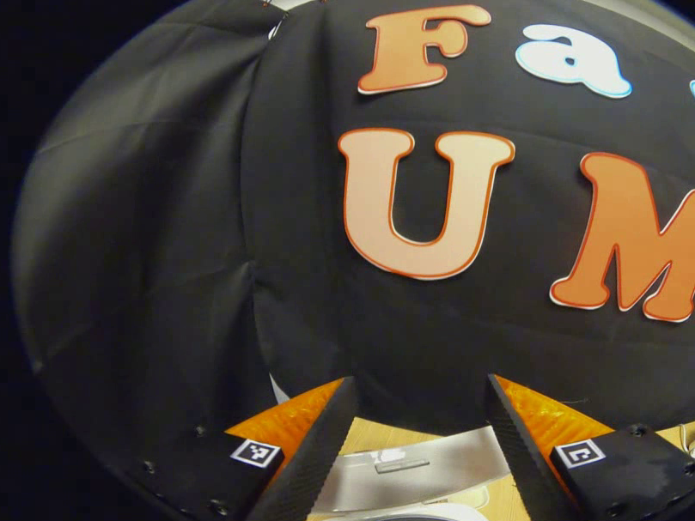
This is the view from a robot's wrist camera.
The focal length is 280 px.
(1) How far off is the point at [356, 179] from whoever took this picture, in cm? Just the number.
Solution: 52.1
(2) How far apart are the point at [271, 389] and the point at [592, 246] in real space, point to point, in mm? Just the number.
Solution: 966
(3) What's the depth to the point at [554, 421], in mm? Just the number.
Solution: 70
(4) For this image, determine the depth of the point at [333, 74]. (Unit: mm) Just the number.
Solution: 498
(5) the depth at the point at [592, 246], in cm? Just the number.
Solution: 31.5
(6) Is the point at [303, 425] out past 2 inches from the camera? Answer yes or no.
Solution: Yes
